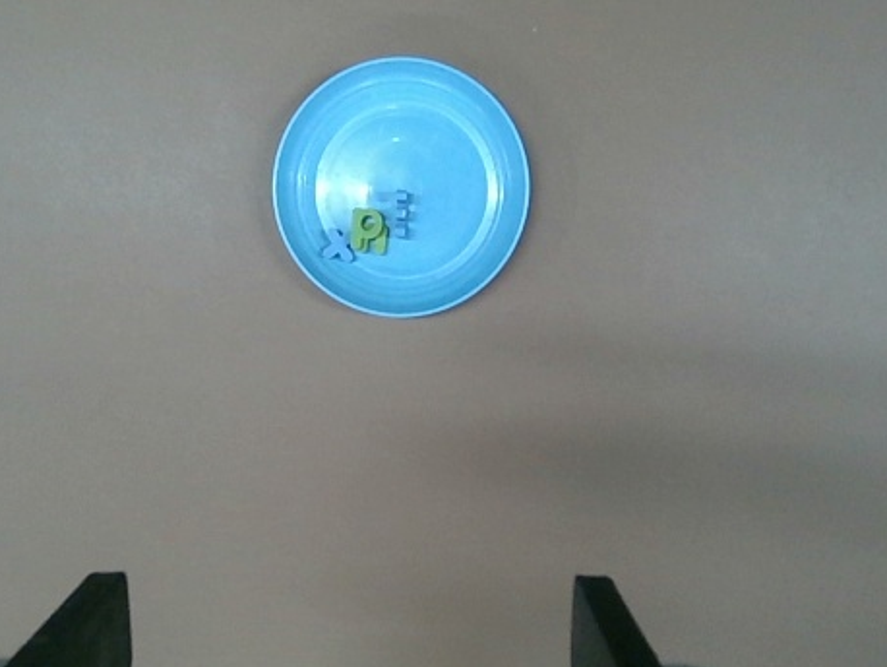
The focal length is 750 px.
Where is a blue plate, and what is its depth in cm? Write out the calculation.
Location: (450, 152)
Endpoints: (401, 57), (401, 317)
Size in the image = 317 - 57 = 260 px
Actual size ≈ 20.0 cm
Depth = focal length · actual size / size in the image = 750 · 20.0 / 260 = 57.7 cm
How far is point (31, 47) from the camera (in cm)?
59.2
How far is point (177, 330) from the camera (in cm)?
61.8
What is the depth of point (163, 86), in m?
0.596
